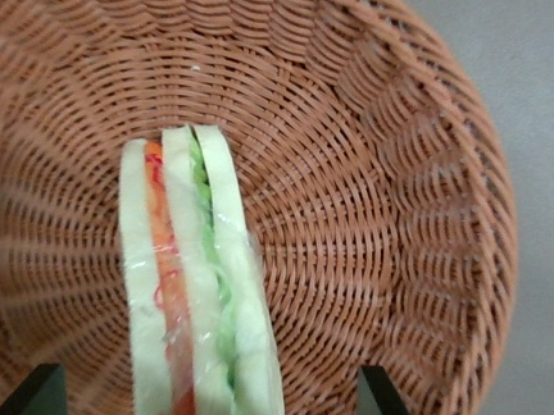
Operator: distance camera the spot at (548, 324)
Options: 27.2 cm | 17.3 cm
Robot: 27.2 cm
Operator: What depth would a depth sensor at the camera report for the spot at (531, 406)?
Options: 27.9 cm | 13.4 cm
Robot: 27.9 cm
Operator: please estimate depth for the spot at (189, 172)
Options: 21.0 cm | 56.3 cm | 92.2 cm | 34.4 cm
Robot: 21.0 cm
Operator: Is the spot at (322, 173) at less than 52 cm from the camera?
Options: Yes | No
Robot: Yes
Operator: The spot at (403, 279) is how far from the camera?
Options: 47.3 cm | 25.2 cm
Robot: 25.2 cm
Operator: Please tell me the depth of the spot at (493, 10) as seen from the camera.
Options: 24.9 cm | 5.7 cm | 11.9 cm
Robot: 24.9 cm
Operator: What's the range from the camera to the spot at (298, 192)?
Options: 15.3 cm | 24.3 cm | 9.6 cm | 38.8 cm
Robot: 24.3 cm
